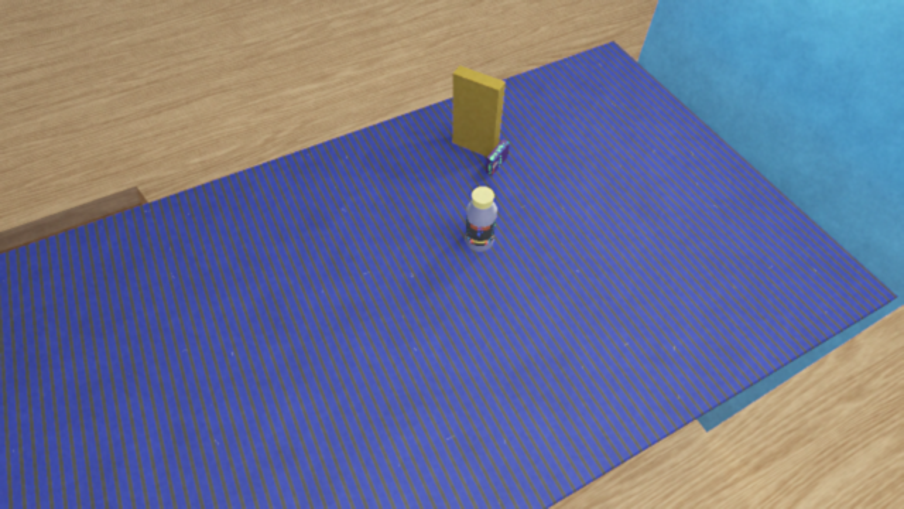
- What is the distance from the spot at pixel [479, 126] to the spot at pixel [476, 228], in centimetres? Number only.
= 21.0
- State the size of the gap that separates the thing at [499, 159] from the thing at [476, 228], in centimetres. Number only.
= 11.5
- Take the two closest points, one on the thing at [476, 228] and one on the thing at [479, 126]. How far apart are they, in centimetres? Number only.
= 15.5
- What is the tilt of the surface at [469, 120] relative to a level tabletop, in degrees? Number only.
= 90
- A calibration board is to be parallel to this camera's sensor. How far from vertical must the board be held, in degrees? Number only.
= 57
